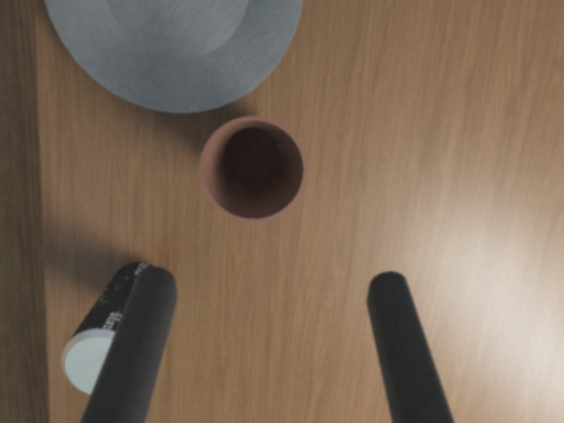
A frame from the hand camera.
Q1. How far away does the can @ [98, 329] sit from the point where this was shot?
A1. 12.3 inches

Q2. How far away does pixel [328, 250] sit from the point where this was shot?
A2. 17.7 inches

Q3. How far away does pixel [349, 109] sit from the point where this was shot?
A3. 16.4 inches

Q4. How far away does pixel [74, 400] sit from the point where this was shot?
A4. 18.5 inches

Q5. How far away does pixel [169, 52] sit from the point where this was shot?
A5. 15.3 inches

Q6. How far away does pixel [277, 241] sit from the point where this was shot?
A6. 17.5 inches

